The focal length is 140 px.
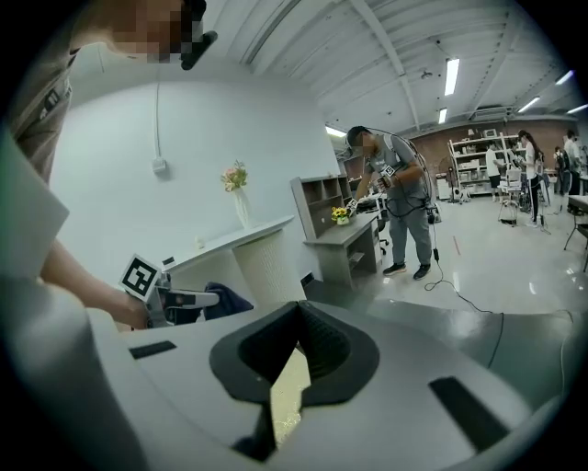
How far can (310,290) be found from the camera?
1266 millimetres

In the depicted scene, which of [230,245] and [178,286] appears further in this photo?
[178,286]

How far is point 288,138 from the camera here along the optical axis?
1.260m

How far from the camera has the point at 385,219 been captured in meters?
3.330

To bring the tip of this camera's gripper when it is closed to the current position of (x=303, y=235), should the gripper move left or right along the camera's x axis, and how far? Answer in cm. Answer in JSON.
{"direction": "right", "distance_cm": 6.7}

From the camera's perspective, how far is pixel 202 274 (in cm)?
80.6

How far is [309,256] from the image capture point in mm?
1411

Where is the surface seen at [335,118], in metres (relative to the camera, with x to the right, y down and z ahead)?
(0.918, -2.797, 2.705)

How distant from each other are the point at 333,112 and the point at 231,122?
2617 millimetres

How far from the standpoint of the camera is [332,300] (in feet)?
3.451

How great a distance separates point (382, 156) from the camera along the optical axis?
1.020m

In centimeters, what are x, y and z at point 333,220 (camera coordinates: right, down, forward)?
(44.4, -17.2, 165.8)

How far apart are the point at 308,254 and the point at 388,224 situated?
275.9 cm

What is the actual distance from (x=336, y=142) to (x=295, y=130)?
3.574 metres

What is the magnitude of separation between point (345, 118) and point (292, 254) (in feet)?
11.885

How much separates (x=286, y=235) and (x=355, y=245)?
947 millimetres

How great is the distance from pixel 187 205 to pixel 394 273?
2094 millimetres

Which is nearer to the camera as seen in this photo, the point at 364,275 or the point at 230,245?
the point at 230,245

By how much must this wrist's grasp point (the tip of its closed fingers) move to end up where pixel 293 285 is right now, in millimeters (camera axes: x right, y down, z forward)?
(-14, 210, 582)

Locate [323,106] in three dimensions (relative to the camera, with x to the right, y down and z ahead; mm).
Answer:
(515, -2518, 2130)

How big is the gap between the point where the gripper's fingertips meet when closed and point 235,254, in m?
0.594

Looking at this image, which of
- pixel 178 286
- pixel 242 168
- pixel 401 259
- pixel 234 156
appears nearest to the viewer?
pixel 242 168

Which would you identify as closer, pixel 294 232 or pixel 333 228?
pixel 294 232

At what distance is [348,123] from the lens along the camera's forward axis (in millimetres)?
3049

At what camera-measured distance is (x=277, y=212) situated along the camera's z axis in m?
1.178

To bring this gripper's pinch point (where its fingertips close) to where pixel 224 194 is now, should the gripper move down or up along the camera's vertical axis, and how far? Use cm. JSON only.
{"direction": "up", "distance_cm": 33.7}

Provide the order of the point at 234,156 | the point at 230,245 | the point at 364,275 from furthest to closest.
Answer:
the point at 364,275
the point at 234,156
the point at 230,245
